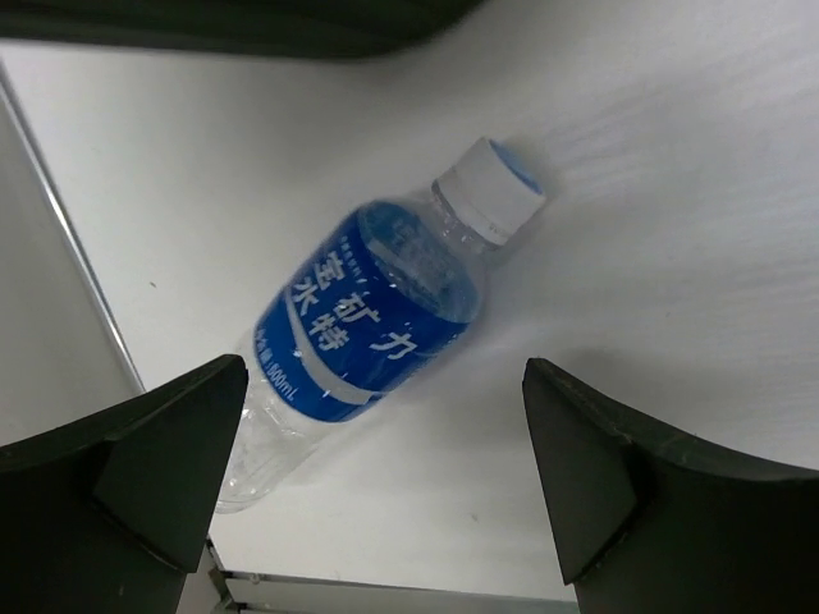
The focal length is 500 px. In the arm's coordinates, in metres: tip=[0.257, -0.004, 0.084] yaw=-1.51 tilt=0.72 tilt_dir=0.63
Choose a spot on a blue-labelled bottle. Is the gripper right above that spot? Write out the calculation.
Blue-labelled bottle: pixel (390, 288)
Spot straight below the gripper: (398, 355)
Gap right in the image ≈ -0.002 m
Gap up in the image ≈ 0.022 m
Image right, in the arm's axes = (cos(yaw), sin(yaw)) = (cos(-1.51), sin(-1.51)) = (0.061, -0.998)
Image up, in the arm's axes = (-sin(yaw), cos(yaw)) = (0.998, 0.061)
Move = gap right · image right + gap up · image up = -0.002 · (0.061, -0.998) + 0.022 · (0.998, 0.061) = (0.022, 0.003) m
New position = tip + move = (0.257, -0.004) + (0.022, 0.003) = (0.279, -0.001) m
Distance to move = √(0.022² + 0.003²) = 0.022 m
Lined up (within 0.02 m)? 0.022 ≥ 0.02, so no
